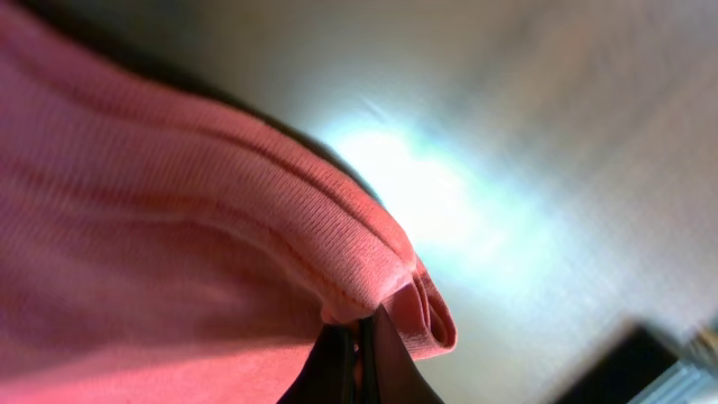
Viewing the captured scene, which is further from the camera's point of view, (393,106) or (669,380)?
(669,380)

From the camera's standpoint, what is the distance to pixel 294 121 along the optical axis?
68mm

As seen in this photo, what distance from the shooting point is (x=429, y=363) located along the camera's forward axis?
4.99 inches

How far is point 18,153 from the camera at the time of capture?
6.1cm

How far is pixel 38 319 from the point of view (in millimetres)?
76

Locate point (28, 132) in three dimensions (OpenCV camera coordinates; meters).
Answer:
(-0.055, -0.011, 0.060)

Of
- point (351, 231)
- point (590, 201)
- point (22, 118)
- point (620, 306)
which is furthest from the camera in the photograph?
point (620, 306)

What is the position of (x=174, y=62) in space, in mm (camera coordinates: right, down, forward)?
(-29, -22, 58)

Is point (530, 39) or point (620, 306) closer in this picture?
point (530, 39)

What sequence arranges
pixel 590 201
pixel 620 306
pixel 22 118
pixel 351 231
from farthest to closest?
pixel 620 306 > pixel 590 201 > pixel 351 231 > pixel 22 118

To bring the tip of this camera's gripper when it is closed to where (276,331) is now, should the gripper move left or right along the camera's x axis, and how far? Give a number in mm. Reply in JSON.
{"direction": "left", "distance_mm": 20}

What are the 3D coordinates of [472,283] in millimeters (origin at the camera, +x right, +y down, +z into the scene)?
(36, 25, 111)

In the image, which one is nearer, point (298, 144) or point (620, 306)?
point (298, 144)

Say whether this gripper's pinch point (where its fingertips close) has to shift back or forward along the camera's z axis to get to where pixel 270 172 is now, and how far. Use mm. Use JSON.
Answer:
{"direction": "back", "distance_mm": 23}

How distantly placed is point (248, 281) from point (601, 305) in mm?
142

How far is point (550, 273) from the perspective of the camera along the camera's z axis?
0.403 ft

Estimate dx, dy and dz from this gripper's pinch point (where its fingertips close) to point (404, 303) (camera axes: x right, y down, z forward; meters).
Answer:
(0.014, -0.007, 0.005)

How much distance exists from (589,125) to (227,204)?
0.091 meters

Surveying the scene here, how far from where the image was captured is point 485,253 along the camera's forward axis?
0.106 m

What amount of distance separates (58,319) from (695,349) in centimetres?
26.4

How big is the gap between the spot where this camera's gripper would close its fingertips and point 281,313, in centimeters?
2.0

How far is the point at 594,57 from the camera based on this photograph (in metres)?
0.083

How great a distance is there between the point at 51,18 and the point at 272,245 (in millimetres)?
53

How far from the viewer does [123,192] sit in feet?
0.225

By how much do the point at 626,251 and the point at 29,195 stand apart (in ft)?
0.567

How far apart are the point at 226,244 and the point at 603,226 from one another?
0.382 ft

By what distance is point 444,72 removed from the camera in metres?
0.073
